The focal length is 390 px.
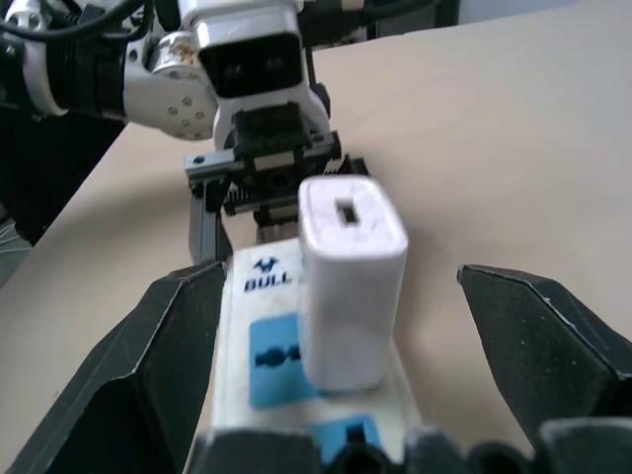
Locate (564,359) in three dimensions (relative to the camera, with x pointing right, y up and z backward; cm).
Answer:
(4.4, -2.1, -6.7)

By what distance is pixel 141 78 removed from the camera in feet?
0.808

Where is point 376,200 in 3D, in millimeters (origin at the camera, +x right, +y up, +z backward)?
(18, 9, -104)

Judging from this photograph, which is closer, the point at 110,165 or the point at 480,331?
the point at 480,331

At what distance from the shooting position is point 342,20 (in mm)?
170

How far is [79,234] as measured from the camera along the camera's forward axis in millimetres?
283

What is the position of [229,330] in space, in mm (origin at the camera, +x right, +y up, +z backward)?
(-28, -33, -139)

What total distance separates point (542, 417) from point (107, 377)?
7.6 cm

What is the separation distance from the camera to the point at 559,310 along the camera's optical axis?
69 millimetres

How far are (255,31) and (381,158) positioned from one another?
17.4 cm

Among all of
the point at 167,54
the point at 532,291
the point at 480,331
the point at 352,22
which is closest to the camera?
the point at 532,291

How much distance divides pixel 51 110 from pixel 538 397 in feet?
1.005

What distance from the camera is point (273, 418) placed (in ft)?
0.358

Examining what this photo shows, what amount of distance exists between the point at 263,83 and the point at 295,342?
4.48 inches

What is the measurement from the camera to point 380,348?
0.338 feet

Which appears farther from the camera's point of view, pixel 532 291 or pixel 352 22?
pixel 352 22

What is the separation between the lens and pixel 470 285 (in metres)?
0.102

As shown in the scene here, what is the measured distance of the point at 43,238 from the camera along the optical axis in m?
0.286

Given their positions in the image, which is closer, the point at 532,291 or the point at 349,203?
the point at 532,291

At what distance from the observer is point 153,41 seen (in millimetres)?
252

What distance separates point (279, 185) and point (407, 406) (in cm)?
12.5

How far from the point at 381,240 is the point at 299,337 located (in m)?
0.052

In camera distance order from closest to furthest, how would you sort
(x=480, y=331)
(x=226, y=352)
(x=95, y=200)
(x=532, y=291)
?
(x=532, y=291), (x=480, y=331), (x=226, y=352), (x=95, y=200)
